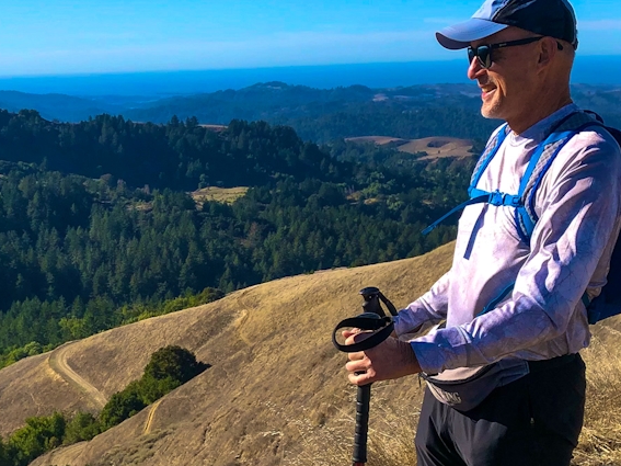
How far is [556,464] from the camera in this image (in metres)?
2.77

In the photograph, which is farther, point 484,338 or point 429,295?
point 429,295

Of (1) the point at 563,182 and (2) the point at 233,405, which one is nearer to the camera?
(1) the point at 563,182

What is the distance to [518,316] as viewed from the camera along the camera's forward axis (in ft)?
8.21

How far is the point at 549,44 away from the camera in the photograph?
280 cm

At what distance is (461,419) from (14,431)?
40733 millimetres

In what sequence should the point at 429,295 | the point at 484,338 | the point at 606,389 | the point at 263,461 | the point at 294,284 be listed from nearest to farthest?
the point at 484,338, the point at 429,295, the point at 606,389, the point at 263,461, the point at 294,284

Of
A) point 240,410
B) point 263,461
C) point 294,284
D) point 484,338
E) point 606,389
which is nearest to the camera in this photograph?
point 484,338

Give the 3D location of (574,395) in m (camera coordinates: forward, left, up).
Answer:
(2.77, -0.77, -0.49)

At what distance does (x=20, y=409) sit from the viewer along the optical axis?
141 feet

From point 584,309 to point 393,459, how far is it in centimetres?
349

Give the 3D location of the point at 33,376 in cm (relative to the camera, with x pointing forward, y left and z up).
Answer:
(4538, 1453, -750)

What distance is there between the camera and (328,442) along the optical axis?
292 inches

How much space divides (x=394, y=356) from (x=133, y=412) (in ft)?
109

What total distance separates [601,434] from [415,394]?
6496 millimetres

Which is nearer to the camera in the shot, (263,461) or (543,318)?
(543,318)

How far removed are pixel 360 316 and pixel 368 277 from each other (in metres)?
31.1

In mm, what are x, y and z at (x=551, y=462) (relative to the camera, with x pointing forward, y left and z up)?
(2752, -704, -683)

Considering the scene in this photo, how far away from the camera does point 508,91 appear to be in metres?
2.84

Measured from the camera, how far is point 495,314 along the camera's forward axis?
252cm

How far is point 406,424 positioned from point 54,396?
38.3 meters

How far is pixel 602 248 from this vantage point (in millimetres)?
2608

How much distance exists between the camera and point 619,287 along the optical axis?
273 centimetres
